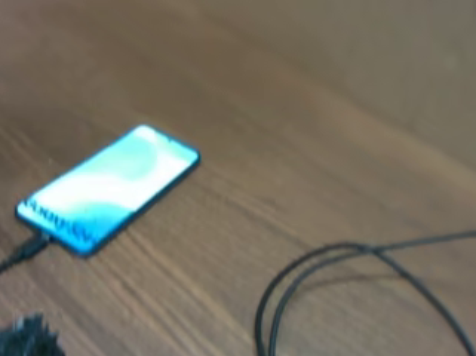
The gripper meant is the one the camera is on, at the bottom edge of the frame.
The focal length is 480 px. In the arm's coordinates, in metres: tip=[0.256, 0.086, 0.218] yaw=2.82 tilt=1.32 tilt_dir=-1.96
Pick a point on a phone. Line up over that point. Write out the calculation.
Phone: pixel (80, 209)
Spot straight below the gripper: below the image
Error right in the image: about -0.120 m
Error up in the image: about 0.225 m
Image right, in the arm's axes = (cos(yaw), sin(yaw)) = (cos(2.82), sin(2.82)) = (-0.949, 0.316)
Image up, in the arm's axes = (-sin(yaw), cos(yaw)) = (-0.316, -0.949)
Move = error right * image right + error up * image up = -0.120 * (-0.949, 0.316) + 0.225 * (-0.316, -0.949) = (0.043, -0.251) m
Target = tip + move = (0.256, 0.086) + (0.043, -0.251) = (0.299, -0.165) m
Length of the move = sqrt(0.043^2 + (-0.251)^2) = 0.255 m
Lined up already (within 0.02 m)? 0.255 >= 0.02, so no
